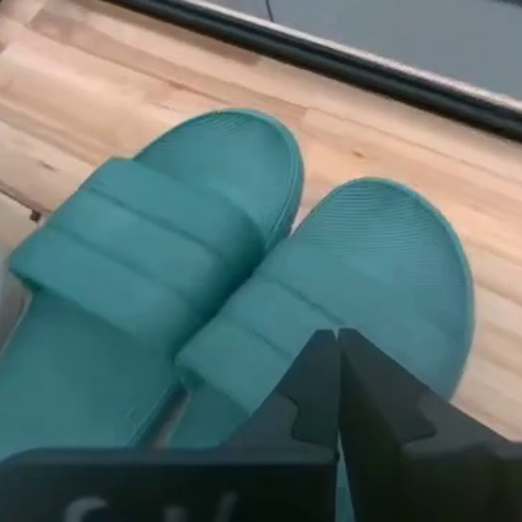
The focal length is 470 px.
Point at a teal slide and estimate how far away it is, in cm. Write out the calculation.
Pixel: (132, 266)
Edge pixels: (11, 265), (178, 374)
Size in pixels = √((178 - 11)² + (374 - 265)²) = 199 px
Physical size ≈ 9.2 cm
Distance = focal length · physical size / size in pixels = 470 · 9.2 / 199 = 21.7 cm
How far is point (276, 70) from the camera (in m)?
0.475
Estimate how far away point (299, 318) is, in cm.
18.4
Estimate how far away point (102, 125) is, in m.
0.491
